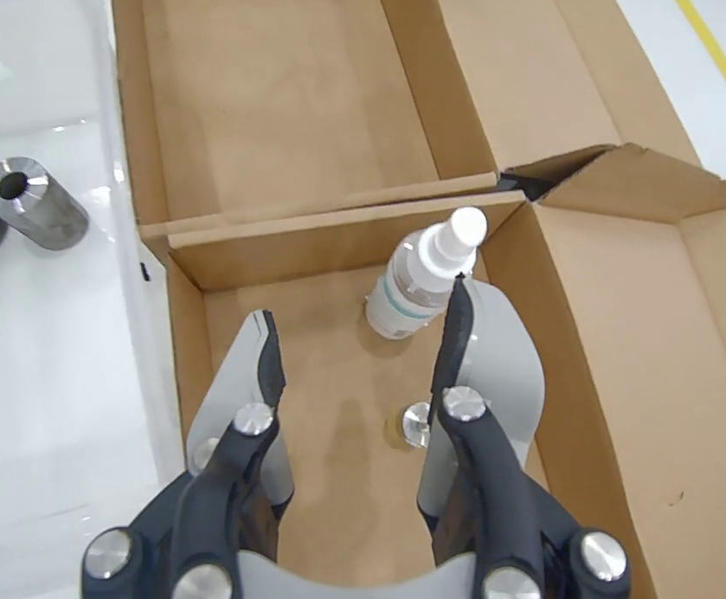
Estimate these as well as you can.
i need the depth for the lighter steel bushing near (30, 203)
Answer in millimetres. 235 millimetres.
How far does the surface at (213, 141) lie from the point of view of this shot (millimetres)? 314 millimetres.
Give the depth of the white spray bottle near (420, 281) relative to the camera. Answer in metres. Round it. 0.19 metres.
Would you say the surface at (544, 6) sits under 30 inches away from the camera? Yes.
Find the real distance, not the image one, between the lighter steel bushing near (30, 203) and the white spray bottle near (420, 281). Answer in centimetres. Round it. 22 centimetres.
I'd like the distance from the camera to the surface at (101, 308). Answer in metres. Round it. 0.27 metres.
